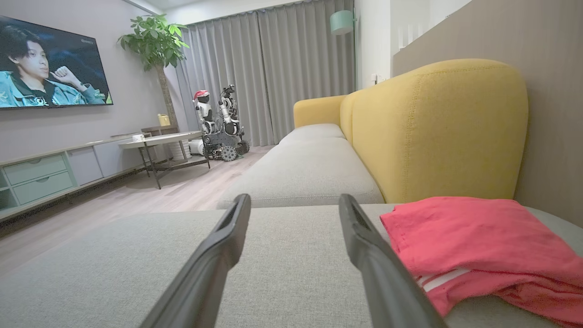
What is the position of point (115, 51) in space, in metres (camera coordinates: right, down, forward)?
(-2.105, -1.552, 2.581)

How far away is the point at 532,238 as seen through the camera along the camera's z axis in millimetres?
245

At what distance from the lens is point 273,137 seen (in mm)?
3885

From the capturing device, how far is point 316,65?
3.443 metres

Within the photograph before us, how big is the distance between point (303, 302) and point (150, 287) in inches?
8.84

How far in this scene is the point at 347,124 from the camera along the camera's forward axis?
6.081 ft

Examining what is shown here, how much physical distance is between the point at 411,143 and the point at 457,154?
11.2 cm

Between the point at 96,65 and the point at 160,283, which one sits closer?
the point at 160,283

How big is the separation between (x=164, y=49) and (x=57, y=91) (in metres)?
1.398

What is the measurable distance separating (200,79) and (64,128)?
217.0 centimetres

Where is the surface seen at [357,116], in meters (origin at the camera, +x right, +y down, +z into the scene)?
(0.395, -0.396, 1.351)

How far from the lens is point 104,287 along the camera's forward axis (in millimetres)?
331

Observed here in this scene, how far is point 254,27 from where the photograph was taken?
3384 mm

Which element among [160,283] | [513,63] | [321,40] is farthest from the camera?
[321,40]

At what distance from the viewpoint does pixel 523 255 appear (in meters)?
0.223

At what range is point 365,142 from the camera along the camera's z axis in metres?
1.090

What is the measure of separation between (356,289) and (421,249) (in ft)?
0.302

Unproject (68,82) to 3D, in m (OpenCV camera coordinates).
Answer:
(-2.132, -0.952, 2.036)

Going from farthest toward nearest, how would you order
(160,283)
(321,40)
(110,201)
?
(321,40)
(110,201)
(160,283)

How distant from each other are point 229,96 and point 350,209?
10.495 ft

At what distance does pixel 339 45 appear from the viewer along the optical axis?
3.317m

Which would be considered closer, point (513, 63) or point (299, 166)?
point (513, 63)

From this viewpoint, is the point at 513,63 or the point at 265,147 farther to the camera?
the point at 265,147
